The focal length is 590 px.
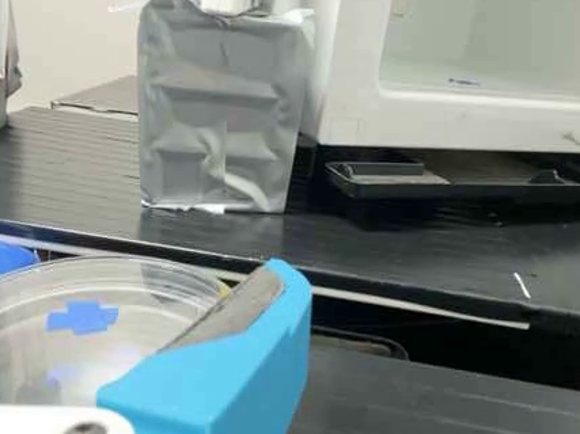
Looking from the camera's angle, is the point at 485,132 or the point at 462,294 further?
the point at 485,132

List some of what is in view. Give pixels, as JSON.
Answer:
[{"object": "clear lid", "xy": [61, 347]}]

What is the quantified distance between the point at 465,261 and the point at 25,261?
225 millimetres

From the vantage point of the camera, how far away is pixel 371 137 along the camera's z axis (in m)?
0.374

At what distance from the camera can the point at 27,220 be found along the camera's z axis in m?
0.317

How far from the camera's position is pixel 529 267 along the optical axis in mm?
325

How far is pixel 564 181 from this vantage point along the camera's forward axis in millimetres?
403

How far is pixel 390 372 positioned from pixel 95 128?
1.245 feet

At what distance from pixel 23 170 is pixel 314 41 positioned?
0.677ft

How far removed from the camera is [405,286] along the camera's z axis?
0.291m

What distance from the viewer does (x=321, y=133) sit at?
0.361m

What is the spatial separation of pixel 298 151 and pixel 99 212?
157 millimetres

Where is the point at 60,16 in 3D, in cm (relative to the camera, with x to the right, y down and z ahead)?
(-47.2, -41.3, 121.6)

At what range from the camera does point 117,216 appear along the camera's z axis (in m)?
0.333

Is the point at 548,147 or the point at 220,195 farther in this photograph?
the point at 548,147

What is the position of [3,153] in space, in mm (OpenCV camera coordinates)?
(-202, -45, 417)

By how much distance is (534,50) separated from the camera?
585mm

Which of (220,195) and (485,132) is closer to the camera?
(220,195)
